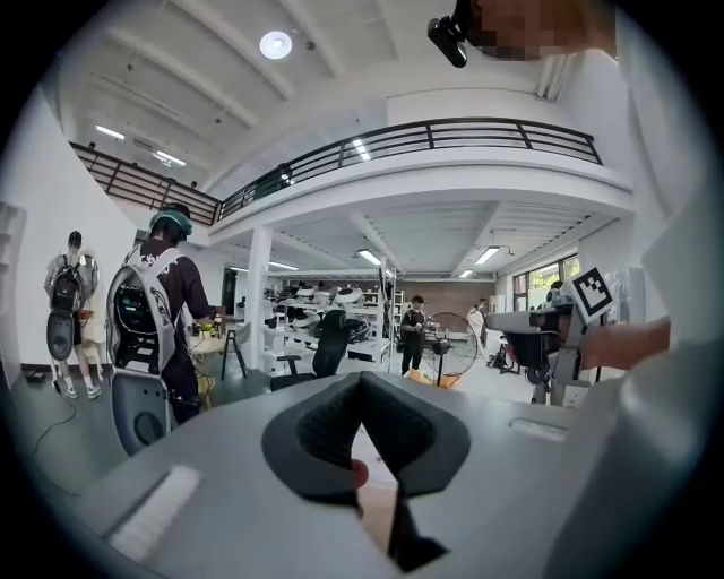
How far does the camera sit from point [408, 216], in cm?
260.0 centimetres.

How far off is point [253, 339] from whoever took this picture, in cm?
234.1 centimetres.

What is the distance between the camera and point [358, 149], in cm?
212.5 centimetres.

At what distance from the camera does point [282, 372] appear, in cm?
258.7 centimetres.

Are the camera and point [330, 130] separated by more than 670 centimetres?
No.

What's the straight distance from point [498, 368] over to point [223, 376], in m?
5.631 metres.

